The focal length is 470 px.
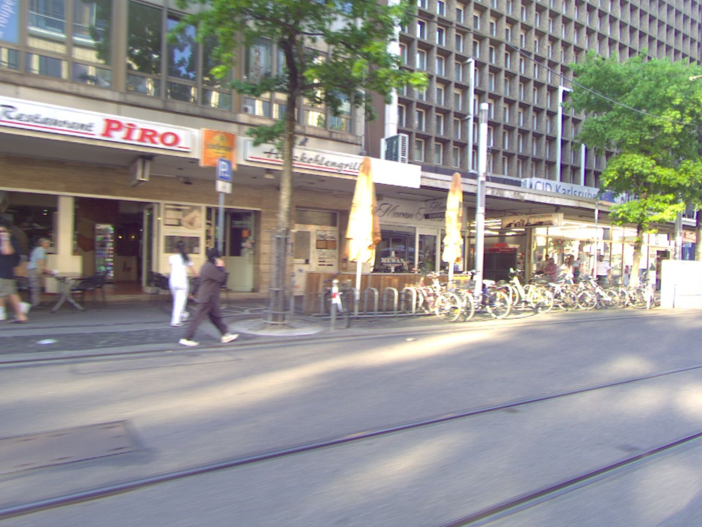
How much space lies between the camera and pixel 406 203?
16959 mm

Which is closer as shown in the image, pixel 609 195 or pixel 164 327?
pixel 164 327

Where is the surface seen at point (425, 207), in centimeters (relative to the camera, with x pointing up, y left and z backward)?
(186, -258, -1672)

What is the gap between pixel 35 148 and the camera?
9.61 metres

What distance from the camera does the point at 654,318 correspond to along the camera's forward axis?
13.5 metres

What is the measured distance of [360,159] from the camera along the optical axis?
10.8m

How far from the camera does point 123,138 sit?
891 centimetres

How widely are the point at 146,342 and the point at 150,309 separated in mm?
3416

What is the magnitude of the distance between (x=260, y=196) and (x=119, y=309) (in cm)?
511

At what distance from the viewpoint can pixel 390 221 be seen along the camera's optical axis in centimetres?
1643

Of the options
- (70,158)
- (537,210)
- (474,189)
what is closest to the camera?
(70,158)

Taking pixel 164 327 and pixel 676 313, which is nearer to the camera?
pixel 164 327

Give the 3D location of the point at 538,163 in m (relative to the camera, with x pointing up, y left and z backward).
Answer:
(4.17, -8.08, -21.17)

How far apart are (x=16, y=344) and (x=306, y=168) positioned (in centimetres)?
698

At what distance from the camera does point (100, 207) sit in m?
16.2

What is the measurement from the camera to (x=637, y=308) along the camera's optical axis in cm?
1560

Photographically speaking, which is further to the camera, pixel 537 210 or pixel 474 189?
pixel 537 210

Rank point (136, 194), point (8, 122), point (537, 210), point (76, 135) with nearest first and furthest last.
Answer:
point (8, 122), point (76, 135), point (136, 194), point (537, 210)

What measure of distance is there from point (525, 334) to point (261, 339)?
5.32 m

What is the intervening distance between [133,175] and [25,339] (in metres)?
4.31

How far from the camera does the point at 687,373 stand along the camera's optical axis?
7234mm

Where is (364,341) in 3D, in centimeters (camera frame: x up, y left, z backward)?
(-129, -22, -820)

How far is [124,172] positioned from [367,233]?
6.25 metres
